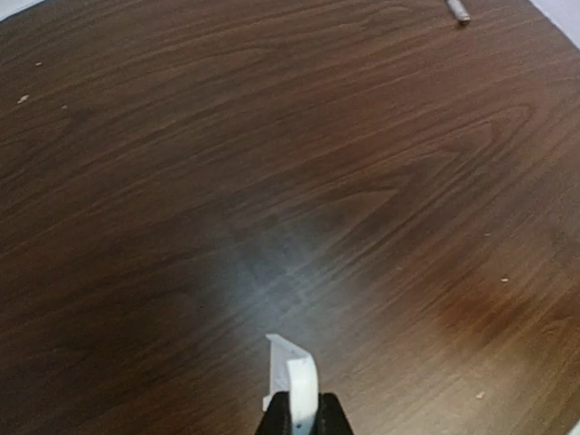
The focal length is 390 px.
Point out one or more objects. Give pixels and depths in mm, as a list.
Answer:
- white cover (292, 363): 88 mm

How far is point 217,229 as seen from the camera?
280mm

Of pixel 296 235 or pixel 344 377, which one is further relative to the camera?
pixel 296 235

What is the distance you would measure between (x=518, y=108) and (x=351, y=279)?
29.2cm

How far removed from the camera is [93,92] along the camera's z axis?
31.9cm

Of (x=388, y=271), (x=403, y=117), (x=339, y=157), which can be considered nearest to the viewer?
(x=388, y=271)

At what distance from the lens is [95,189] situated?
0.925ft

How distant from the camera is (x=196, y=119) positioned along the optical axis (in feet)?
1.041

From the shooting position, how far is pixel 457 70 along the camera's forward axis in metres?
0.384

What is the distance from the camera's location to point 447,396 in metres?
0.246

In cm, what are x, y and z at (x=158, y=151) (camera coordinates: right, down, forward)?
(-10.8, -5.4, 30.1)

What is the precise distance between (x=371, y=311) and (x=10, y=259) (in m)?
0.283

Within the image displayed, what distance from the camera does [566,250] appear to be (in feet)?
1.007

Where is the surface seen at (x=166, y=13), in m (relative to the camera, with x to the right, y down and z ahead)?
(-0.139, -0.226, 0.372)

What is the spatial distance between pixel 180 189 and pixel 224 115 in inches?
3.13

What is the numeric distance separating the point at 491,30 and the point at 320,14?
0.800 ft

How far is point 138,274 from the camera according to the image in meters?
0.260

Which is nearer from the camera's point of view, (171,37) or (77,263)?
(77,263)
